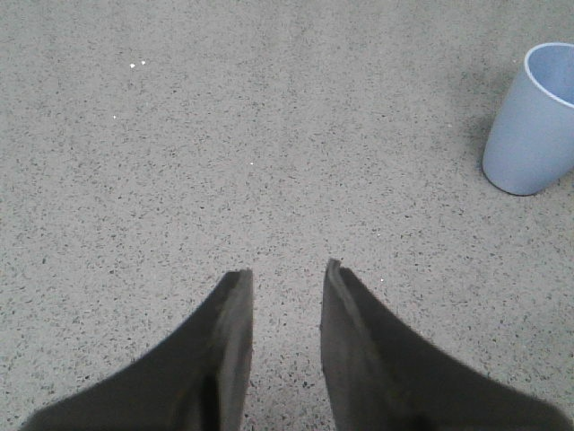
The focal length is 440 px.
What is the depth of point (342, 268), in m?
0.116
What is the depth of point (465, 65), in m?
0.484
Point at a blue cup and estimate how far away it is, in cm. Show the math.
Position in the image: (529, 152)
Endpoints: (528, 53), (528, 194)
Size in the image = 194 - 53 = 141 px
Physical size ≈ 11.5 cm
Distance = focal length * physical size / size in the image = 440 * 11.5 / 141 = 35.9 cm
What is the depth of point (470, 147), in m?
0.407
